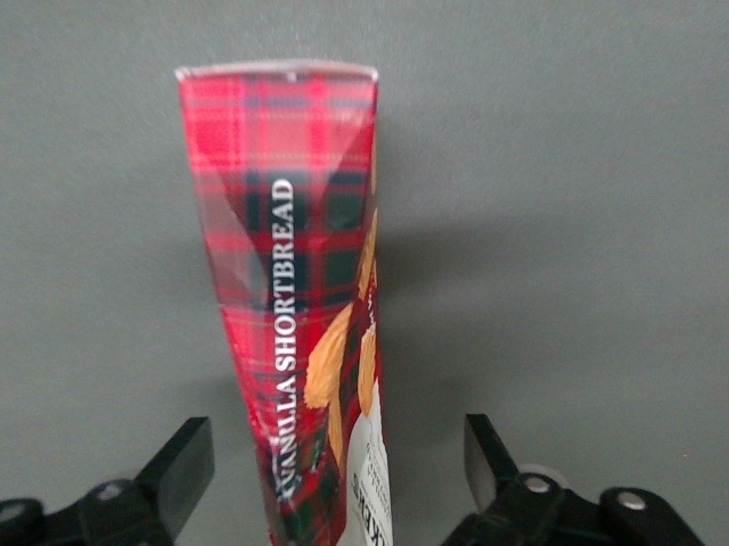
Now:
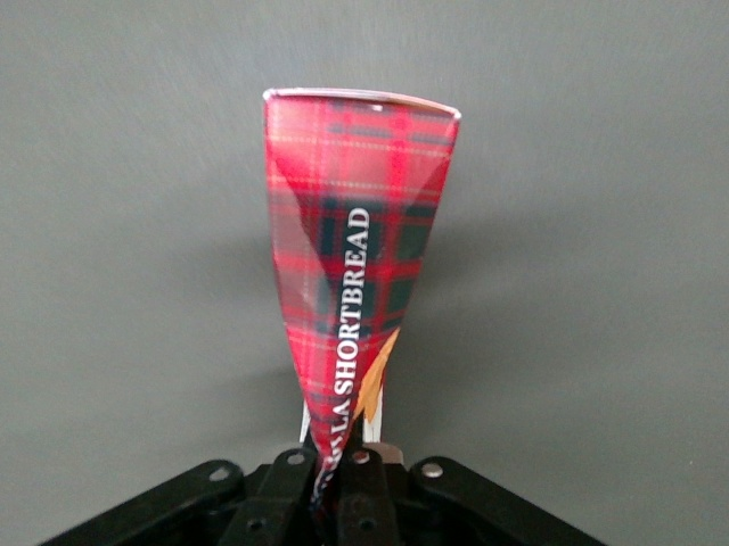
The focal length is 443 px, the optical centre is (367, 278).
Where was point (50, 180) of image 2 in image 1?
[20, 119]
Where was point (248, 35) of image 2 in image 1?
out of view
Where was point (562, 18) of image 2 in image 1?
out of view
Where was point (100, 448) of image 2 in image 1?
[65, 421]
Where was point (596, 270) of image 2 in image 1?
[601, 250]
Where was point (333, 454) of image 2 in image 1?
moved
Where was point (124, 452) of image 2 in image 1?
[91, 425]
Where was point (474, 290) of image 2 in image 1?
[475, 266]
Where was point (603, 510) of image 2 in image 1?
hidden
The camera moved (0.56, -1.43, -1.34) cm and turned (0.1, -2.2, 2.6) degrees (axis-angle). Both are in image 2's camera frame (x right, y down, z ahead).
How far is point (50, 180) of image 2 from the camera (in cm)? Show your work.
Match in image 1: (20, 119)
Lens distortion: small
Corrected for the turn = (20, 119) rotated by (-0.1, 2.2, -2.6) degrees = (40, 139)
Shift in y = 139 − 180 = -41 px
Pixels from centre = 139 − 278 = -139 px
Depth = (focal length × move down − pixels from centre × move ahead) / shift = (443 × (-1.43) − (-139) × (-1.34)) / (-41) = (-633.49 − 186.26) / (-41) = -819.75 / (-41) = 20.0 cm
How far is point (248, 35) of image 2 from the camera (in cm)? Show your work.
Match in image 1: out of view, so can't triangulate
Estimated depth ≈ 19.1 cm
